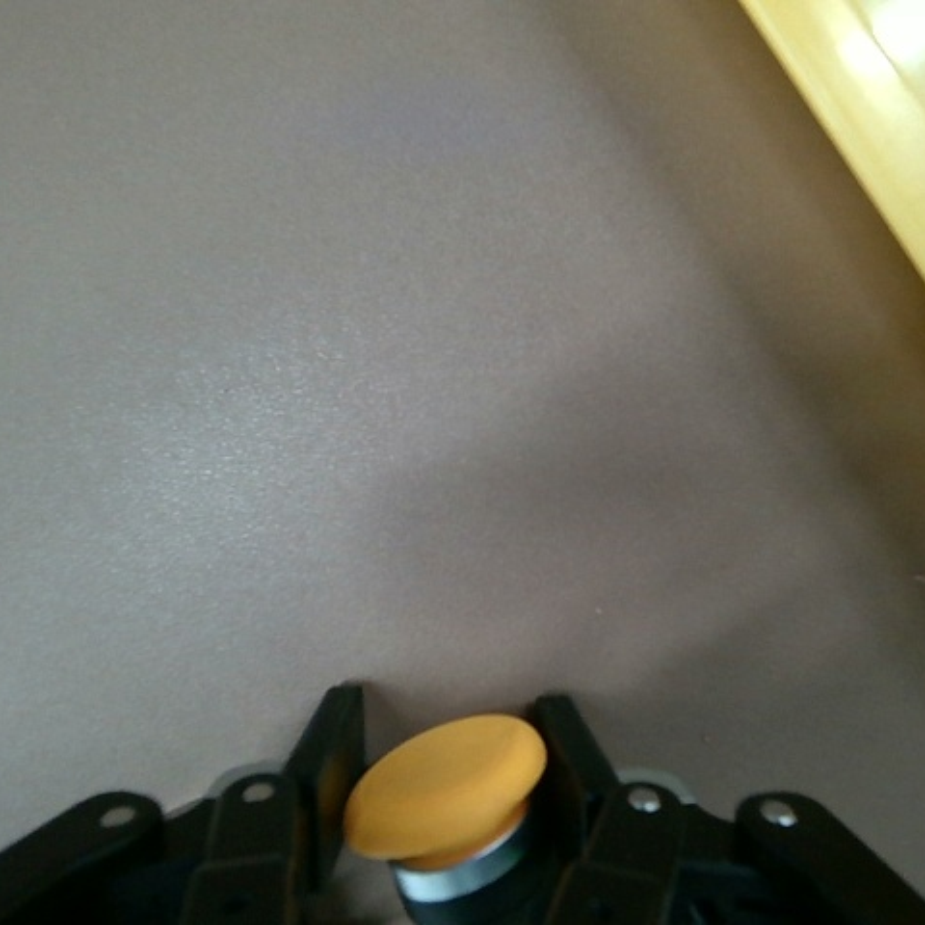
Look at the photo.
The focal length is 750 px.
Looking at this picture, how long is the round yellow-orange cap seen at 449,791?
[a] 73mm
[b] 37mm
[b]
